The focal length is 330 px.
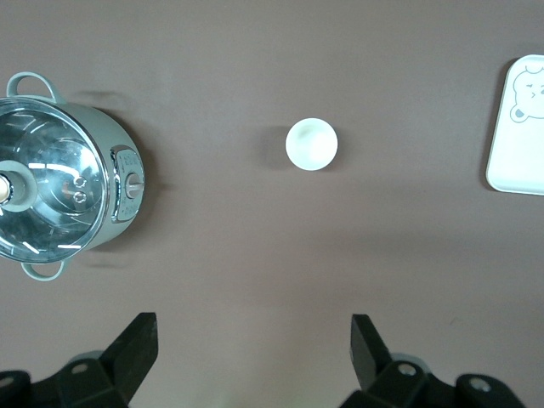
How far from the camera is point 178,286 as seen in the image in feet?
2.085

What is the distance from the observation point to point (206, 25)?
549 mm

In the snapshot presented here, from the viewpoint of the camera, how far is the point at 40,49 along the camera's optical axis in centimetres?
56.9

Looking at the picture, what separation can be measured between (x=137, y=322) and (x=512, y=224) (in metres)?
0.654

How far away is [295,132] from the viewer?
50.2cm

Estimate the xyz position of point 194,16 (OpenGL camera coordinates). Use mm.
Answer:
(-135, 320, -547)

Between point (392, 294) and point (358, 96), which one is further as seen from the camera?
point (392, 294)

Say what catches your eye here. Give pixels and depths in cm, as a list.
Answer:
- tray [518, 127]: 54.8 cm
- pot [68, 178]: 54.9 cm

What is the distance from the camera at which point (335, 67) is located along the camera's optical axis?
552 mm

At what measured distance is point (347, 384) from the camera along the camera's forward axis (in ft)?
2.150

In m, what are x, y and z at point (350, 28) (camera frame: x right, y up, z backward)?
(0.125, 0.296, -0.539)

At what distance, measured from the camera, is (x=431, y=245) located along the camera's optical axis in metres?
0.596

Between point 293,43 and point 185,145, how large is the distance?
10.00 inches

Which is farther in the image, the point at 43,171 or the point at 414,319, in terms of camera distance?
the point at 414,319

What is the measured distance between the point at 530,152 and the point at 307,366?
0.559 metres

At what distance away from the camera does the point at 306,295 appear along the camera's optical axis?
626mm

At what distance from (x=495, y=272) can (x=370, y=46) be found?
46.2 centimetres

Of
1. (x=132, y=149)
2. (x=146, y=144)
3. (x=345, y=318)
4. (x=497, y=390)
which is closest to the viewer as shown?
(x=497, y=390)
